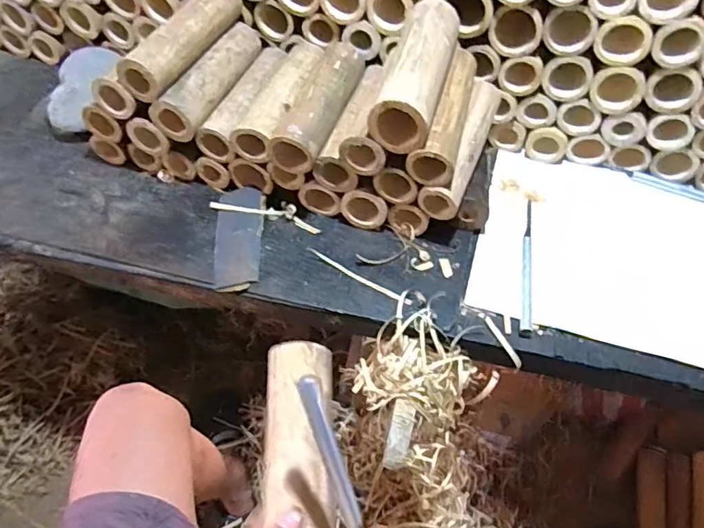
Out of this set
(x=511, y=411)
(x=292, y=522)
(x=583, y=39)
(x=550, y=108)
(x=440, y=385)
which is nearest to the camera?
(x=292, y=522)

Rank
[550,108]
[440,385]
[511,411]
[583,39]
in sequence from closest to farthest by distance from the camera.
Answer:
[440,385] < [583,39] < [550,108] < [511,411]

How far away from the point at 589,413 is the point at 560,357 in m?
0.604

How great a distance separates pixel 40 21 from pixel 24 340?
0.544 m

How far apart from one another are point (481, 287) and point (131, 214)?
16.10 inches

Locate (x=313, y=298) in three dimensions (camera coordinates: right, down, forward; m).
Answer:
(-0.039, 0.036, 0.554)

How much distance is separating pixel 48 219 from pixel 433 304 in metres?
0.455

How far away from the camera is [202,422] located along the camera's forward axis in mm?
1089

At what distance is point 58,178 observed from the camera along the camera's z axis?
0.666m

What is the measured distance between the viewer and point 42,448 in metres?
1.019

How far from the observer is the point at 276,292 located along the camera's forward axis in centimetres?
55.8

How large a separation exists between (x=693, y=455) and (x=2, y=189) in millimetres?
1212

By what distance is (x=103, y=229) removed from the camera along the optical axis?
24.08 inches

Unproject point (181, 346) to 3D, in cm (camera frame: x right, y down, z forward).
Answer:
(-39.6, 19.3, 124.8)

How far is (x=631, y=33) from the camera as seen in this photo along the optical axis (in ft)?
1.818

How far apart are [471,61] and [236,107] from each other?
27.5cm

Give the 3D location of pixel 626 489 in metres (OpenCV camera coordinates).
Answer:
(0.534, 0.437, 0.979)

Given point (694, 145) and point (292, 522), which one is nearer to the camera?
point (292, 522)

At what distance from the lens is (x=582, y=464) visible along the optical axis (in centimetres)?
99.8

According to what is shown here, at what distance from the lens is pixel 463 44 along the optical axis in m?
0.604

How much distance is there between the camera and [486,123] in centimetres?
59.3

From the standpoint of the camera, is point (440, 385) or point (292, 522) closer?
point (292, 522)

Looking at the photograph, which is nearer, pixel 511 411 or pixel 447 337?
pixel 447 337
